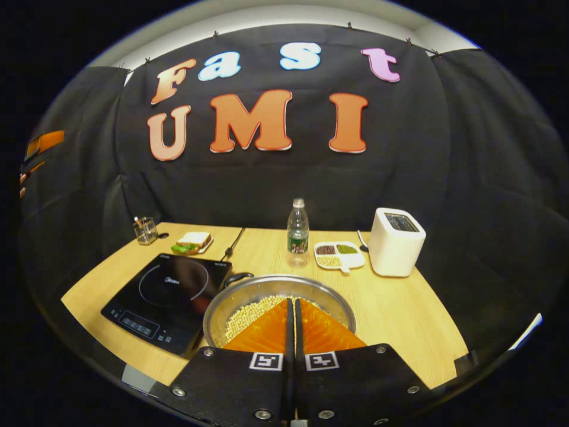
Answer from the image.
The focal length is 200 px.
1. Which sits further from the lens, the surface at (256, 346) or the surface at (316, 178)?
surface at (316, 178)
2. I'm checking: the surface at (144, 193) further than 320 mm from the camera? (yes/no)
yes
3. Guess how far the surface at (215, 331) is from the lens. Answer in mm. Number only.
253
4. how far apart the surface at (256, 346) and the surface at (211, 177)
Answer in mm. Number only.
825
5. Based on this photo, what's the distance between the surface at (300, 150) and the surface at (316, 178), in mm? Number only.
150
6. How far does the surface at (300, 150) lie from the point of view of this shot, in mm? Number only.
730
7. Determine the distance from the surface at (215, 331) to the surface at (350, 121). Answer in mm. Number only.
870
